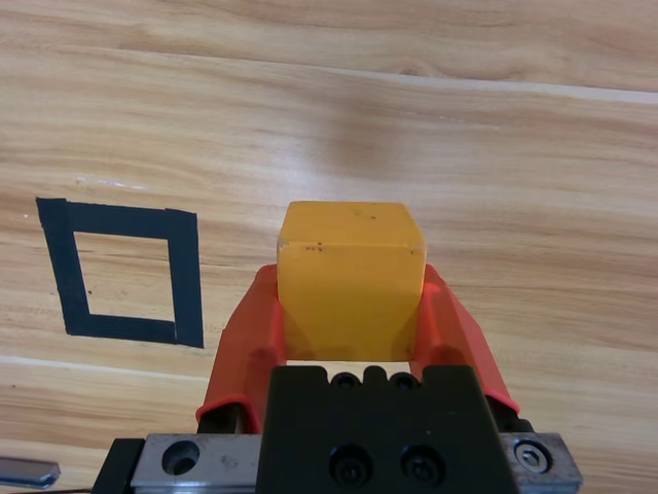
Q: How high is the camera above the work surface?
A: about 23.1 cm
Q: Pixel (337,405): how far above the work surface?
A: about 17.5 cm
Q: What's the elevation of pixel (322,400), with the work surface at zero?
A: about 17.4 cm
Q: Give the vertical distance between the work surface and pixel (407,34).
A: about 0.0 cm
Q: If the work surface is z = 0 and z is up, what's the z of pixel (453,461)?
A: about 18.5 cm
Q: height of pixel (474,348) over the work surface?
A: about 14.9 cm
